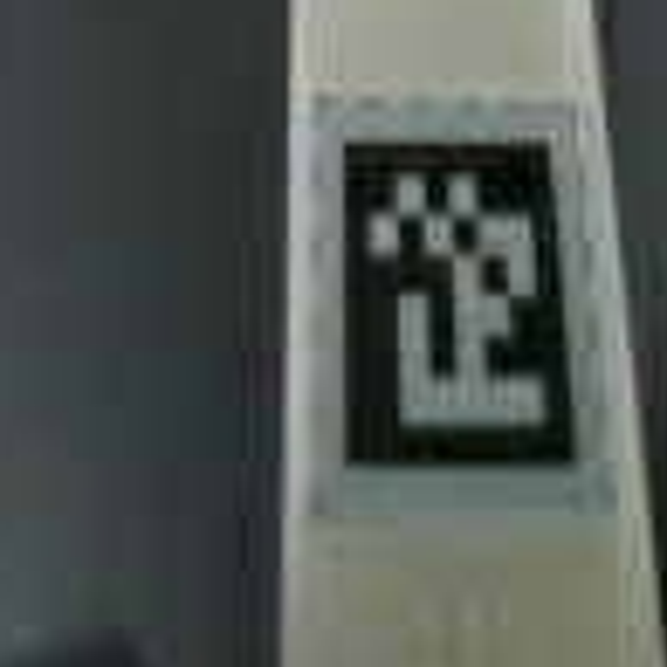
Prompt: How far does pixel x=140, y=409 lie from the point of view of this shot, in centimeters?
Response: approx. 38.9 centimeters

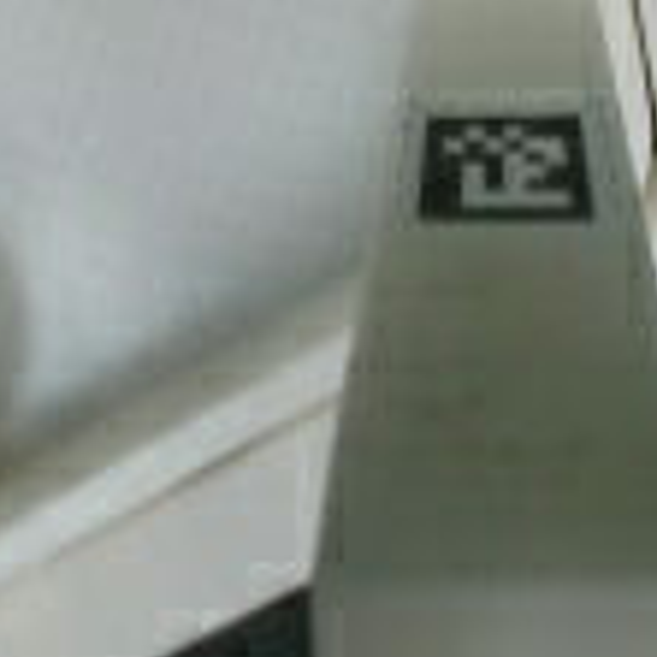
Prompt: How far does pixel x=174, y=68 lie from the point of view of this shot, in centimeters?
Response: approx. 22.4 centimeters

